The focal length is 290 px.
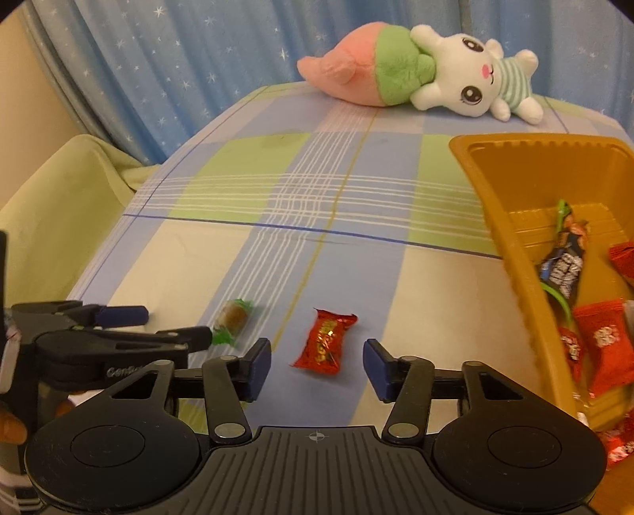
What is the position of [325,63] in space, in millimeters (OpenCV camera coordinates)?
(12, -262, 302)

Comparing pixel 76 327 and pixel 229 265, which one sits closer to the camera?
pixel 76 327

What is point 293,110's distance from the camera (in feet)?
1.452

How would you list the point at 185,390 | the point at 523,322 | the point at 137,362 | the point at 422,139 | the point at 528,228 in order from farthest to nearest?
the point at 422,139
the point at 528,228
the point at 523,322
the point at 137,362
the point at 185,390

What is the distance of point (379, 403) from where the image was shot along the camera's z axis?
165mm

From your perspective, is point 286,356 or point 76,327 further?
point 286,356

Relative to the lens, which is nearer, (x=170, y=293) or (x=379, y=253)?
(x=379, y=253)

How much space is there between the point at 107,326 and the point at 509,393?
0.883 feet

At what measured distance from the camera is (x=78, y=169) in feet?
2.733

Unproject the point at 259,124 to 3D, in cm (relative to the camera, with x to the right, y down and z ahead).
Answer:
(-9.3, -24.5, 43.8)

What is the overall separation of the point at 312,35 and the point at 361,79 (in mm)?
330

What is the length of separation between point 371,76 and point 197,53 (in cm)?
60.3

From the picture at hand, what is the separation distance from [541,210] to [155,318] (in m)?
0.369

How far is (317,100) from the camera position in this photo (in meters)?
0.448

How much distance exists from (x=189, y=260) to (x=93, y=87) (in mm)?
1124

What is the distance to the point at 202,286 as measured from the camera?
0.259 meters

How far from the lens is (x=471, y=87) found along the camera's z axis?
0.278 meters

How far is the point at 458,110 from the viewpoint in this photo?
1.031ft

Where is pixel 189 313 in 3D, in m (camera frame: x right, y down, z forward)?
(-0.111, 0.034, 0.243)

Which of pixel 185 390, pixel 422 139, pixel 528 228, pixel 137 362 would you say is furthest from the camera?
pixel 422 139

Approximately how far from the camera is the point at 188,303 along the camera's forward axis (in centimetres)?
25.0

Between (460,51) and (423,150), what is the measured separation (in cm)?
15.5

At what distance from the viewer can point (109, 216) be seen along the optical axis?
3.331ft
